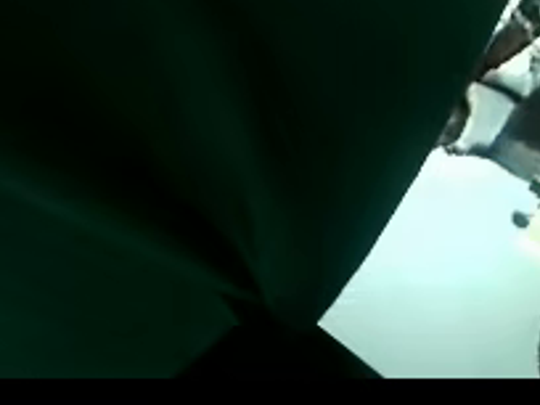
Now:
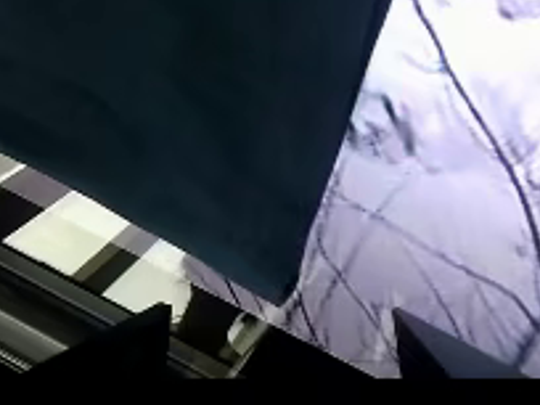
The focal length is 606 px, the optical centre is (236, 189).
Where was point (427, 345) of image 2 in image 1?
on the gripper
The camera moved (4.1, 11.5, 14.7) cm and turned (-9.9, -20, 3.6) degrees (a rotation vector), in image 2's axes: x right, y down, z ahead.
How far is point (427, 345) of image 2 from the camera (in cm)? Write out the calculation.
In image 1: it moves with the camera, so can't triangulate
Depth ≈ 13.4 cm
